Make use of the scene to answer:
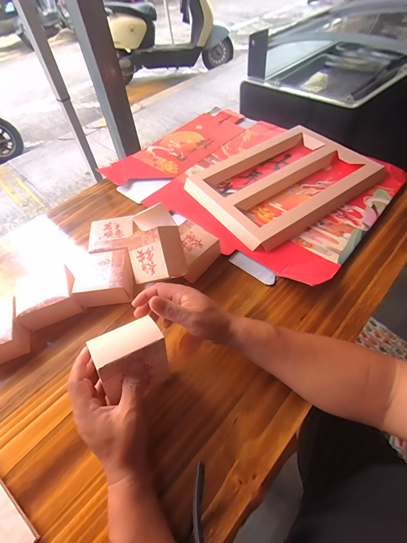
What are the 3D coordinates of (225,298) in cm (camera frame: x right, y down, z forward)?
(4.1, 4.9, 49.8)

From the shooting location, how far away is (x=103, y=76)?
0.937 meters

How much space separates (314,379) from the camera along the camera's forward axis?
0.346 metres

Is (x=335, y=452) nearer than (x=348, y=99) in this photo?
Yes

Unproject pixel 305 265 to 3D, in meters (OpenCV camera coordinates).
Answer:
(0.194, -0.011, 0.514)

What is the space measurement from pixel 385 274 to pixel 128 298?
18.65 inches

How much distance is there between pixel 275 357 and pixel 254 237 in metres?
0.257

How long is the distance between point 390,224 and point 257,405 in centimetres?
47.8

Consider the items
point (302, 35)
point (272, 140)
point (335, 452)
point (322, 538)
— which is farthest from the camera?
point (302, 35)

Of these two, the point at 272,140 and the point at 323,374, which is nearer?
the point at 323,374

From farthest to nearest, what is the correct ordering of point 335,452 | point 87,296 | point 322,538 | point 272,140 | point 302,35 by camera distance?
point 302,35
point 272,140
point 335,452
point 87,296
point 322,538

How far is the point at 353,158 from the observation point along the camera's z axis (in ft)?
2.182

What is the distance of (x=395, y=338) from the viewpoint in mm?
1188

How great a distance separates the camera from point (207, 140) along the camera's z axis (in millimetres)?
815

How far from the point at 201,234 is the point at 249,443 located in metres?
0.345

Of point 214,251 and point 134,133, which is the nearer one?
point 214,251

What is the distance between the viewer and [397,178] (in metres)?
0.637

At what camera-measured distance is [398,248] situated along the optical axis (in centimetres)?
53.6

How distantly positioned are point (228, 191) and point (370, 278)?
36.3 centimetres

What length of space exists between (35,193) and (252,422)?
2.384m

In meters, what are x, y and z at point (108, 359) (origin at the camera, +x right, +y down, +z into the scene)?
(-0.109, 0.101, 0.310)

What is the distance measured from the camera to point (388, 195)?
617 mm

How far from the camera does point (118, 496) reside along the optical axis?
11.07 inches
